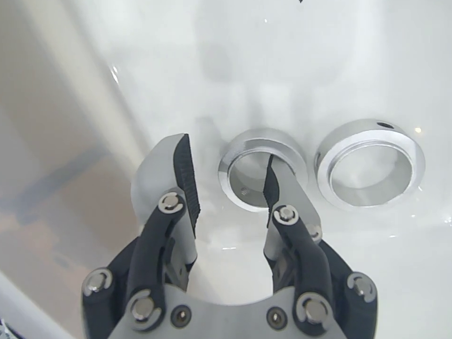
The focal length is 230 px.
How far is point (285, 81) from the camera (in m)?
0.108
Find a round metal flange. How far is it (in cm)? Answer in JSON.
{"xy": [366, 164], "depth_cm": 11.6}
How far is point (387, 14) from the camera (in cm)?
8.8
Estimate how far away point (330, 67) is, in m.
0.101
